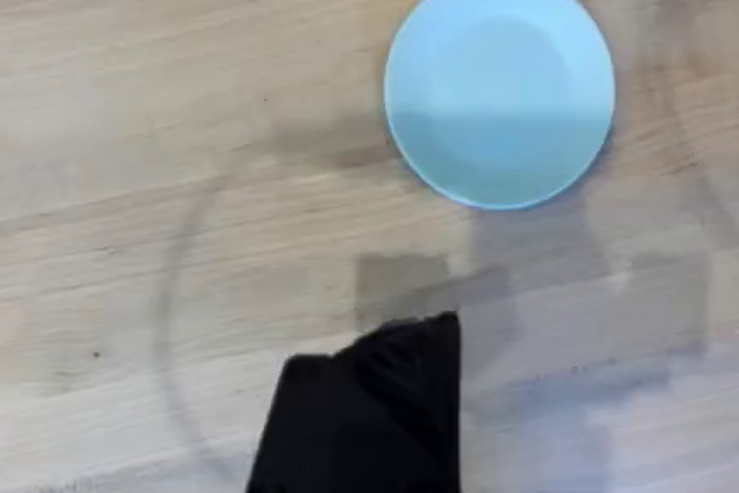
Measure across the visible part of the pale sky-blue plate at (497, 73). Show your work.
Physical size: about 11.3 cm
Edge pixels: (385, 90), (613, 90)
Size in pixels = 613 - 385 = 228 px
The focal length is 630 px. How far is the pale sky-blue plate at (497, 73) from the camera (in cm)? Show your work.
Distance = focal length * physical size / size in pixels = 630 * 11.3 / 228 = 31.2 cm
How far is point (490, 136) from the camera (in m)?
0.319
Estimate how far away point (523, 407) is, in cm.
34.5
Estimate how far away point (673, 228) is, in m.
0.336
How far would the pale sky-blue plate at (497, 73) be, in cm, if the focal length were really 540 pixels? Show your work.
Distance = focal length * physical size / size in pixels = 540 * 11.3 / 228 = 26.8 cm
